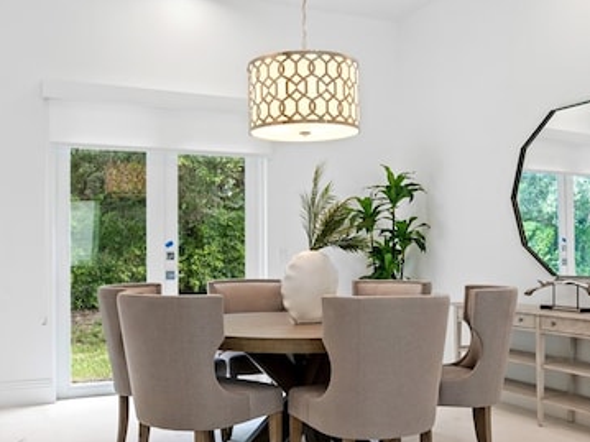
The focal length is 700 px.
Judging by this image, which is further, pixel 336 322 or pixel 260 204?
pixel 260 204

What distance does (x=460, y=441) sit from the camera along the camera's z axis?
3.60 m

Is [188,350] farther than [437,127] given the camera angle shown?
No

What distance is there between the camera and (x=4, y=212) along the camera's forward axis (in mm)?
4636

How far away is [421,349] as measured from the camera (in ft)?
8.06

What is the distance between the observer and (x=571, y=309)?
3935mm

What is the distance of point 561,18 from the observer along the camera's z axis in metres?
4.31

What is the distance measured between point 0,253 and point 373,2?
3315 mm

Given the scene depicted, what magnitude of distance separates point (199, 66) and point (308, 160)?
1.11 metres

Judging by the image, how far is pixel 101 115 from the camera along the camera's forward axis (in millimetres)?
4898

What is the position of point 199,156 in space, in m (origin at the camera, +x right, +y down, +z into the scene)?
(-0.72, -0.48, 5.30)

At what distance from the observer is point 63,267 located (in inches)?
191

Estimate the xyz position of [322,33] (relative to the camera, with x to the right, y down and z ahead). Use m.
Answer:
(0.23, -1.51, 5.72)

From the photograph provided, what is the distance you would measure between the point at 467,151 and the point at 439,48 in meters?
0.91

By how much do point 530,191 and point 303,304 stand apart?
2015mm

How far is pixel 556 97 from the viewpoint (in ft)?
14.2

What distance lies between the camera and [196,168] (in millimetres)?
5289

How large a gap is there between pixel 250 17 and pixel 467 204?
7.16 ft

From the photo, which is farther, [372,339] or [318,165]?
[318,165]

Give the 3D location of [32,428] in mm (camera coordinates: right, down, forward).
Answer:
(-1509, 1190, 3983)

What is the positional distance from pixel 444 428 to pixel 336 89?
2.03 m

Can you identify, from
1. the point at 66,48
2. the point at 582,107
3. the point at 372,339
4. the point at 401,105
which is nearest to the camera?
the point at 372,339

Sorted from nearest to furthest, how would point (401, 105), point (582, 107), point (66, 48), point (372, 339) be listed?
1. point (372, 339)
2. point (582, 107)
3. point (66, 48)
4. point (401, 105)
